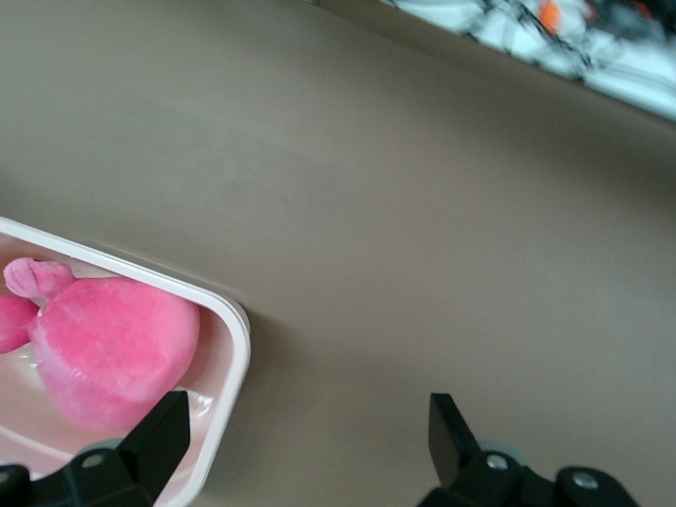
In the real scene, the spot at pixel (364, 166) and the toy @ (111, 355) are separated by 368 mm, point to point.
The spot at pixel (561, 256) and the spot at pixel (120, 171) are 600 mm apart.
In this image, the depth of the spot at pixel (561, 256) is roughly 549 mm.
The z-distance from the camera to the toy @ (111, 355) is 406 mm.
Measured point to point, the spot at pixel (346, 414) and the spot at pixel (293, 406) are 72 mm apart.
